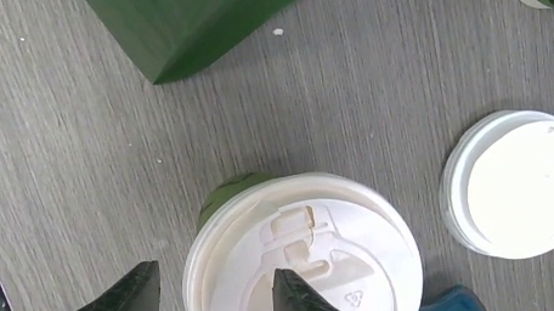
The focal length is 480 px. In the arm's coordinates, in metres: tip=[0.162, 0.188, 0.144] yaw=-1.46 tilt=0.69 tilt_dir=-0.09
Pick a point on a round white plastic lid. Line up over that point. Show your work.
Round white plastic lid: at (355, 256)
Spot straight below the gripper: (207, 262)
Error right in the image ≈ 0.052 m
Error up in the image ≈ 0.002 m
Image right, in the arm's axes = (cos(yaw), sin(yaw)) = (cos(-1.46), sin(-1.46)) = (0.111, -0.994)
Image up, in the arm's axes = (-sin(yaw), cos(yaw)) = (0.994, 0.111)
Move = error right × image right + error up × image up = 0.052 × (0.111, -0.994) + 0.002 × (0.994, 0.111) = (0.008, -0.051) m
New position = tip + move = (0.162, 0.188) + (0.008, -0.051) = (0.170, 0.137) m
Distance to move = √(0.008² + (-0.051)²) = 0.052 m
Lined up before moving (within 0.02 m)? 0.052 ≥ 0.02, so no
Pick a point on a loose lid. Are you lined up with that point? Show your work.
Loose lid: at (523, 185)
Spot straight below the gripper: (207, 262)
Error right in the image ≈ 0.197 m
Error up in the image ≈ 0.014 m
Image right, in the arm's axes = (cos(yaw), sin(yaw)) = (cos(-1.46), sin(-1.46)) = (0.111, -0.994)
Image up, in the arm's axes = (-sin(yaw), cos(yaw)) = (0.994, 0.111)
Move = error right × image right + error up × image up = 0.197 × (0.111, -0.994) + 0.014 × (0.994, 0.111) = (0.036, -0.194) m
New position = tip + move = (0.162, 0.188) + (0.036, -0.194) = (0.198, -0.006) m
Distance to move = √(0.036² + (-0.194)²) = 0.197 m
Lined up (within 0.02 m)? 0.197 ≥ 0.02, so no
